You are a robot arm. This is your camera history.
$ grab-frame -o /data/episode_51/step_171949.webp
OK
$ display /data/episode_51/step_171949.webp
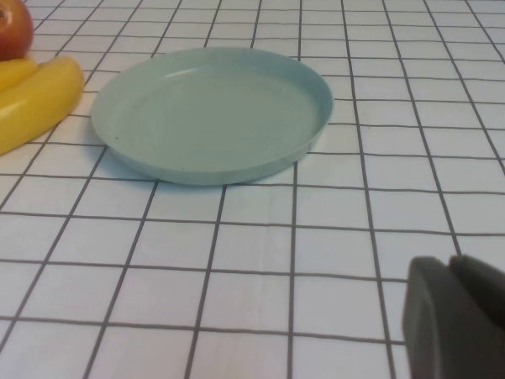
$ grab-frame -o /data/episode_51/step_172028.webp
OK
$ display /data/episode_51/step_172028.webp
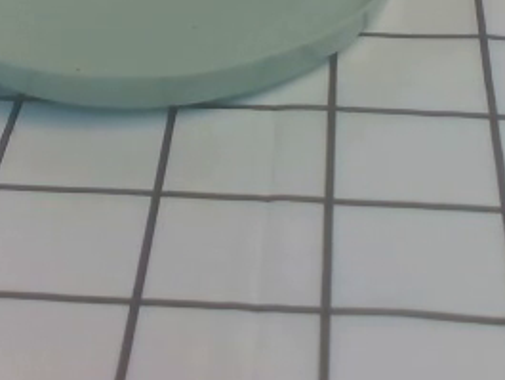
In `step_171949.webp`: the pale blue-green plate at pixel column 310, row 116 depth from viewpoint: 17 in
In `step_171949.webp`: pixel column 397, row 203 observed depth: 14 in
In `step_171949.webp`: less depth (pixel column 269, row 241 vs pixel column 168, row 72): pixel column 269, row 241
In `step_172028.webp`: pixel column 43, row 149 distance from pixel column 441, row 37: 5 in
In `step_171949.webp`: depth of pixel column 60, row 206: 14 in
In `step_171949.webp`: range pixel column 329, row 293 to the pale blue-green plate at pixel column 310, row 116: 7 in
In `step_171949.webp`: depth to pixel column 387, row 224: 13 in
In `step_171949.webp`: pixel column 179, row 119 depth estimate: 17 in
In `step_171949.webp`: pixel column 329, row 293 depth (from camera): 11 in
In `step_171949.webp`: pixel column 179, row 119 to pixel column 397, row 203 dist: 7 in
